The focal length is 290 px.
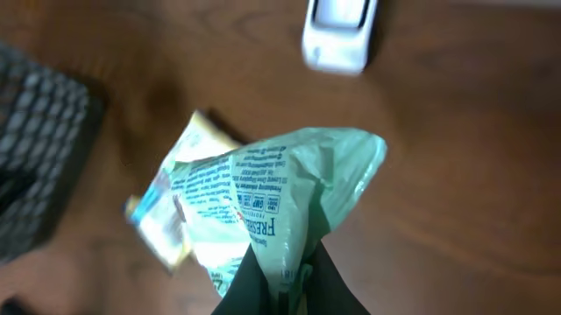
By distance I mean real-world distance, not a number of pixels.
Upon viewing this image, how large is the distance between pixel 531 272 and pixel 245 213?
1.280 ft

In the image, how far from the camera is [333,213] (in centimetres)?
8.3

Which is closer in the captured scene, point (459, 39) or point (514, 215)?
point (514, 215)

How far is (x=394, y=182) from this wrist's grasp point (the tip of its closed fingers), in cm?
32.1

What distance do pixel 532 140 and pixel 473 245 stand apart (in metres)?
0.144

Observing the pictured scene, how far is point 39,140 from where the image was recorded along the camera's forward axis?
0.458 m

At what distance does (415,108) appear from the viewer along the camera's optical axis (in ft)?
1.261

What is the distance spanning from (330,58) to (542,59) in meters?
0.257

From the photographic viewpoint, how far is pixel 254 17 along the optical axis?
493mm

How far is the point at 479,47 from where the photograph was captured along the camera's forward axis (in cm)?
37.2

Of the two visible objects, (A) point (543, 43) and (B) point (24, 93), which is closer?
(A) point (543, 43)

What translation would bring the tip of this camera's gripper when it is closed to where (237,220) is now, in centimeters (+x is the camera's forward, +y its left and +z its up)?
(0.5, 1.4, 1.2)

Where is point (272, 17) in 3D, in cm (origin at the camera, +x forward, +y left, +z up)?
(48.2, 1.0, 23.6)

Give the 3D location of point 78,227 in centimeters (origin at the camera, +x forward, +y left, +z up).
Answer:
(53.5, 37.9, -13.7)

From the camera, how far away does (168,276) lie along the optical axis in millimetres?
456

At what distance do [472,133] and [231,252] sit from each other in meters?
0.368

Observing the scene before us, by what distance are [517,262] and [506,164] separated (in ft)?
0.370

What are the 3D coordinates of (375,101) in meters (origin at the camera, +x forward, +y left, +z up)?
(0.402, -0.139, 0.078)

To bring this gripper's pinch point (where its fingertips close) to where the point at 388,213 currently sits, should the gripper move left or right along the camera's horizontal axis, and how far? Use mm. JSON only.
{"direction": "right", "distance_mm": 145}

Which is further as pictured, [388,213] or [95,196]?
[95,196]

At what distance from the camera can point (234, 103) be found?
47.5cm

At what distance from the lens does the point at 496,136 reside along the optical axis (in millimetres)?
348

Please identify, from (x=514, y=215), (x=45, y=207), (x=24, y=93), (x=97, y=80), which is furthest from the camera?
(x=97, y=80)

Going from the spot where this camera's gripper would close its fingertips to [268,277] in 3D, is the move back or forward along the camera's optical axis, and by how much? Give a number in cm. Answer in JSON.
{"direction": "back", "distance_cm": 2.3}

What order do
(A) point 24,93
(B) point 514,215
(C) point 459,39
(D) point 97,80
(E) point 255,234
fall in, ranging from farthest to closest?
(D) point 97,80 → (A) point 24,93 → (C) point 459,39 → (B) point 514,215 → (E) point 255,234

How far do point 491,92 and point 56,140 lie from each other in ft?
2.184

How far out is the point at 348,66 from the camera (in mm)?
412
